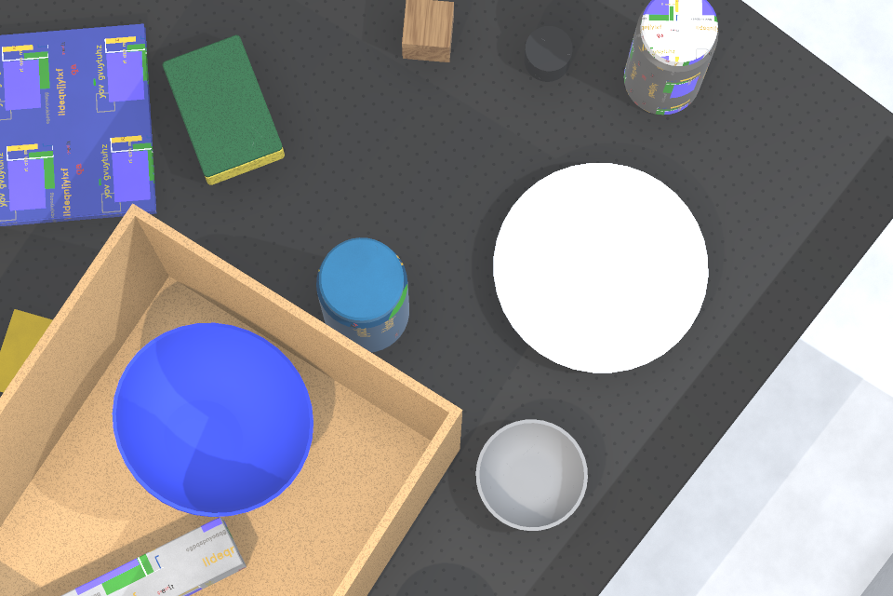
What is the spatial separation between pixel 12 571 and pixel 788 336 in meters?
0.690

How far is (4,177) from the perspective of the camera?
1.904 m

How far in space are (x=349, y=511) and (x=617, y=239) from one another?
1.083ft

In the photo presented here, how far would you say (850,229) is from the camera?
1909 mm

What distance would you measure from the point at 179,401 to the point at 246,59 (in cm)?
30.4

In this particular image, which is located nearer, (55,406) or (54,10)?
(55,406)

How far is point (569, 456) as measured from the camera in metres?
1.853

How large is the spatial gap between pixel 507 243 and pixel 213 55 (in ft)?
0.996

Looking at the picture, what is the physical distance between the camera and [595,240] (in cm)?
190.2

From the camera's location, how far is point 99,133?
1913 millimetres

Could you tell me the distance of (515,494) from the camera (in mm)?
1857

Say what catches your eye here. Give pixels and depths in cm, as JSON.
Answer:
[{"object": "plate", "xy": [600, 267], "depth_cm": 189.8}, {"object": "bowl", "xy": [531, 475], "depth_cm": 186.1}]

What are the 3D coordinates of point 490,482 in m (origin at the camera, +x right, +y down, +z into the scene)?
(0.037, 0.156, 1.852)

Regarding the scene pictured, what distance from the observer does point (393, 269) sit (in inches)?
69.37

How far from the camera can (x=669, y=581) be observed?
2.634 m

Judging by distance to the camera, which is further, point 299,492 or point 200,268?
point 299,492

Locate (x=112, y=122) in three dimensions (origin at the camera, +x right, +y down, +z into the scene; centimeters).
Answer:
(-29.2, -15.3, 191.5)
